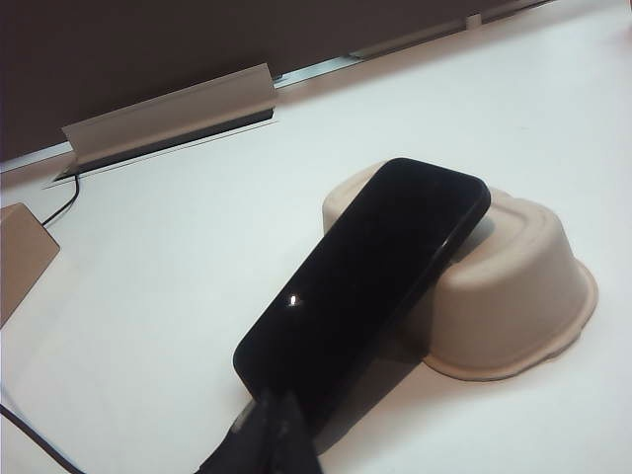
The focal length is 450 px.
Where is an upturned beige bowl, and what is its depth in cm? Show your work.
Location: (514, 296)
Edges: (459, 378), (560, 223)
Size in pixels = √((560 − 459)² + (378 − 223)²) = 185 px
Physical size ≈ 9.5 cm
Distance = focal length × physical size / size in pixels = 450 × 9.5 / 185 = 23.1 cm
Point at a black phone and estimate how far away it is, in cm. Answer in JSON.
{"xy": [365, 285], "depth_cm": 23.2}
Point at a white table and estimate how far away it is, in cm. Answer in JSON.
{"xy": [147, 296], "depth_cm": 37.7}
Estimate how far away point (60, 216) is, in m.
0.584
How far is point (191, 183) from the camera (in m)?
0.545
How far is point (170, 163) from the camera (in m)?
0.622
